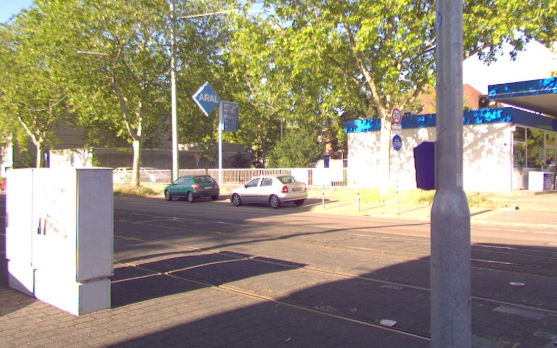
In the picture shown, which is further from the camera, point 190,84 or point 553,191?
point 190,84

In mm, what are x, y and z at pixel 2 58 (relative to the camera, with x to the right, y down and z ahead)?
(-22286, -9147, 41761)

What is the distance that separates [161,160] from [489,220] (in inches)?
1621

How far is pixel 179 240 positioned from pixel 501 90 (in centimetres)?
1787

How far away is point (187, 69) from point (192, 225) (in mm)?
22044

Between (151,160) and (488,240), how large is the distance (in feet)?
147

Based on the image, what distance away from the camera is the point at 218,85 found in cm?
3298

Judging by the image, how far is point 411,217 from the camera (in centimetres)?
1656

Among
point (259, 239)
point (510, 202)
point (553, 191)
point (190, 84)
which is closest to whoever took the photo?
point (259, 239)

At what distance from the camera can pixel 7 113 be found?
1863 inches

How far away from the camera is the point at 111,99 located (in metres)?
35.6

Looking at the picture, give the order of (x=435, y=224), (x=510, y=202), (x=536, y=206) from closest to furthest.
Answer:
(x=435, y=224)
(x=536, y=206)
(x=510, y=202)

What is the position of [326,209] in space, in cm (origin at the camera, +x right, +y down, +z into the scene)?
(201, 143, 1998)

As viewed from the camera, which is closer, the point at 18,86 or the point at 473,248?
the point at 473,248

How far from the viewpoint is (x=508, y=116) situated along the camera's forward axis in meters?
21.8

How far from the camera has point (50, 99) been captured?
134ft

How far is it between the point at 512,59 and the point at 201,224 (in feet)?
48.5

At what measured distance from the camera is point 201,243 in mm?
9456

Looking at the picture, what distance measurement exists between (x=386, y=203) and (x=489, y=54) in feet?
25.0

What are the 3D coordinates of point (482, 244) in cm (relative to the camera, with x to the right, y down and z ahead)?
(378, 127, 880)

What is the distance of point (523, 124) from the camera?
22.8 m

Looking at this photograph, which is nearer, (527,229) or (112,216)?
(112,216)

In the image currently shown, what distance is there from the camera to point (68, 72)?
3163 cm
